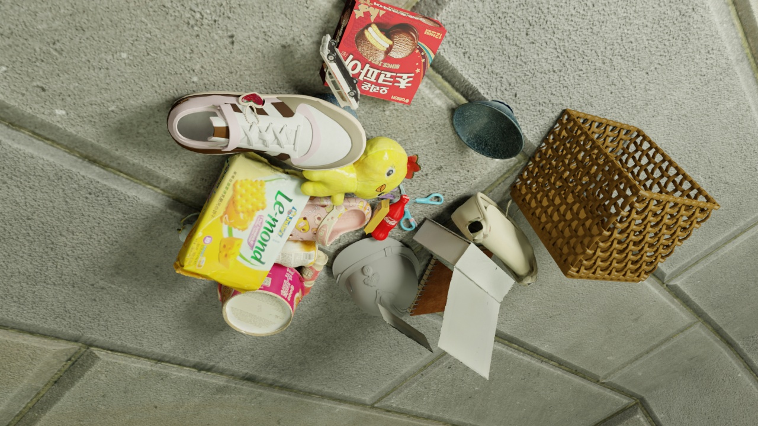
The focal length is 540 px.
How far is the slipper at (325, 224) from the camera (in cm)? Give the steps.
Edge pixels: (288, 238), (372, 208)
Real size across the line of sight ≈ 16.7 cm
Size in the image = √((372 - 288)² + (238 - 208)²) = 89 px
Distance from the camera = focal length · real size / size in the image = 540 · 16.7 / 89 = 101.3 cm
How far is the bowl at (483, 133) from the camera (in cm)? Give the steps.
Edge pixels: (453, 128), (521, 129)
Real size across the line of sight ≈ 11.9 cm
Size in the image = √((521 - 453)² + (129 - 128)²) = 68 px
Distance from the camera = focal length · real size / size in the image = 540 · 11.9 / 68 = 94.5 cm
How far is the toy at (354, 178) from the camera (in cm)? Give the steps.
Edge pixels: (303, 193), (401, 146)
Real size across the line of sight ≈ 18.8 cm
Size in the image = √((401 - 303)² + (193 - 146)²) = 109 px
Distance from the camera = focal length · real size / size in the image = 540 · 18.8 / 109 = 93.1 cm
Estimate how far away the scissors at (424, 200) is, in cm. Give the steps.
Edge pixels: (403, 185), (403, 229)
Real size across the line of sight ≈ 9.1 cm
Size in the image = 229 - 185 = 44 px
Distance from the camera = focal length · real size / size in the image = 540 · 9.1 / 44 = 111.7 cm
